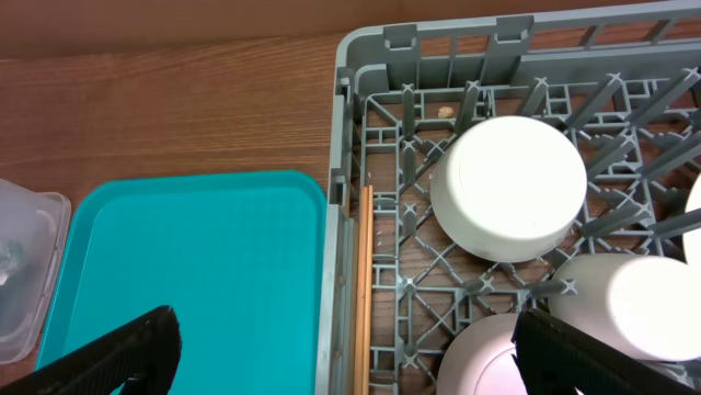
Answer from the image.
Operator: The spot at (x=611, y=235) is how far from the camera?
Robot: 30.7 cm
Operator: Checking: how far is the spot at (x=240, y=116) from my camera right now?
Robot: 43.3 cm
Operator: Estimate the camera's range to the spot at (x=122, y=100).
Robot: 47.4 cm
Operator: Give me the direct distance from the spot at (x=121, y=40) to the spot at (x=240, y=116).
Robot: 22.0 cm
